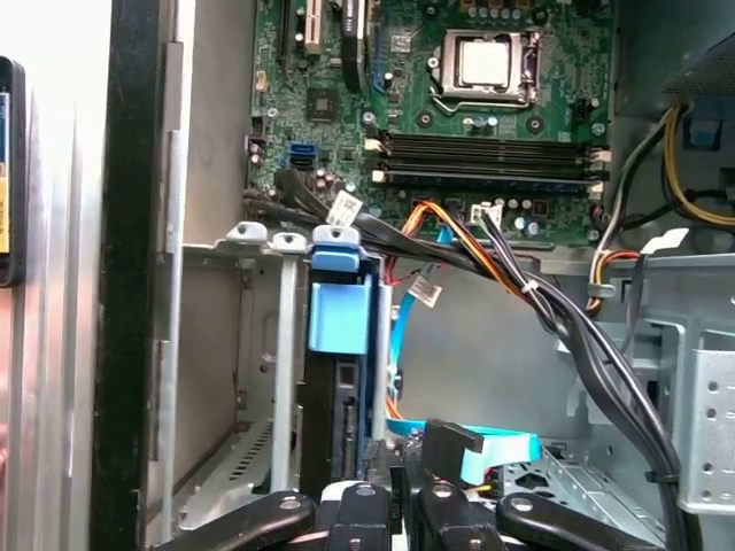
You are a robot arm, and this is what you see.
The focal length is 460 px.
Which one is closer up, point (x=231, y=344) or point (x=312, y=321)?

Point (x=312, y=321)

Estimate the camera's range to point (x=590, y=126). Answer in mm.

307 mm

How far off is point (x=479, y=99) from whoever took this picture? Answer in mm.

307 mm

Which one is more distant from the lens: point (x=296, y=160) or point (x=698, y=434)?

Point (x=296, y=160)

